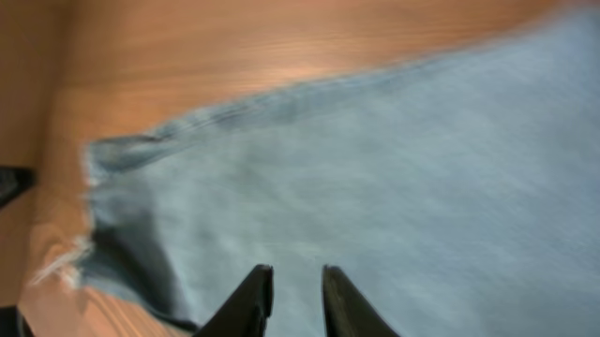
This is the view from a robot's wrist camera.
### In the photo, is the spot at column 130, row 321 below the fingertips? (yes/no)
yes

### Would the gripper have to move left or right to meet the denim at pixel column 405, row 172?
right

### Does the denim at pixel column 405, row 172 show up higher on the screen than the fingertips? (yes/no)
yes

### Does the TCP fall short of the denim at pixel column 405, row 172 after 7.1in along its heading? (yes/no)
no

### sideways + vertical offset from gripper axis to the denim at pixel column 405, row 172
right 3.0in, then down 0.9in

